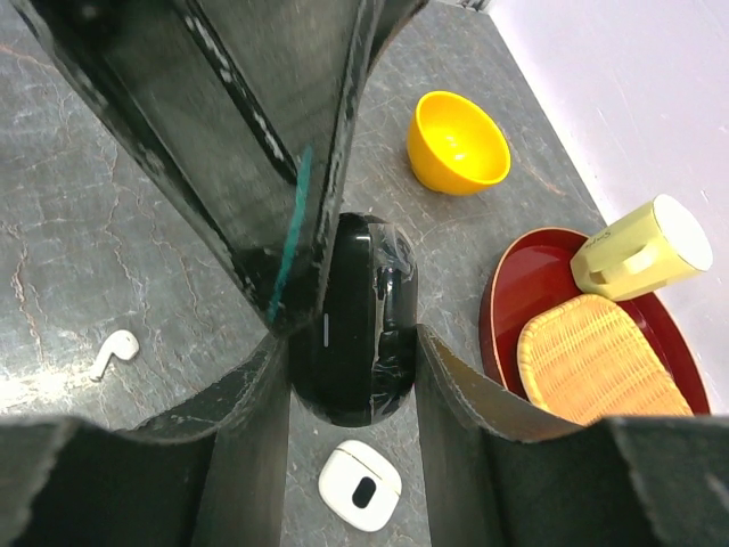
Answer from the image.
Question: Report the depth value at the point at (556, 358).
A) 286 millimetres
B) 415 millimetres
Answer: B

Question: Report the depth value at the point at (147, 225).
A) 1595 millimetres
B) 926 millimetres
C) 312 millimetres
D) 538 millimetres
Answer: C

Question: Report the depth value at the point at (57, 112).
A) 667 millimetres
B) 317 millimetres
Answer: B

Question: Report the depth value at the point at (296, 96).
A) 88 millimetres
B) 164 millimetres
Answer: A

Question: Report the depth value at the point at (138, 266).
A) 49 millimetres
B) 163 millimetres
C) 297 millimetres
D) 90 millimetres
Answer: C

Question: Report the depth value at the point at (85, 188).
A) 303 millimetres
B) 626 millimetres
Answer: A

